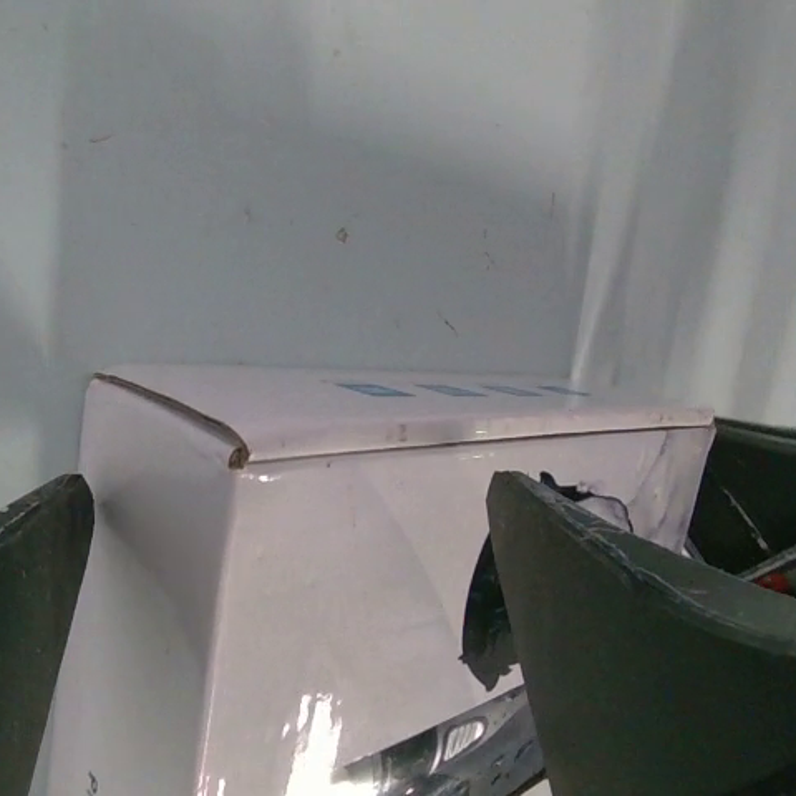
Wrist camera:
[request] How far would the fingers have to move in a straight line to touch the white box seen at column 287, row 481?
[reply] 1.0 in
